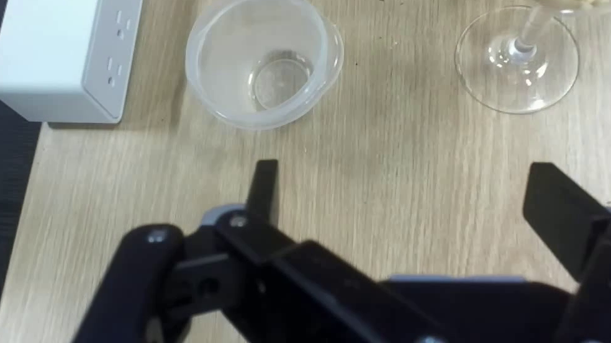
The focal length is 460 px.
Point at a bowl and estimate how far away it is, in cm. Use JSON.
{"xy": [262, 57], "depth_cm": 33.8}
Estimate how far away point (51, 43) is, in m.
0.318
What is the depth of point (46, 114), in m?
0.344
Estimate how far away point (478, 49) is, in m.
0.313
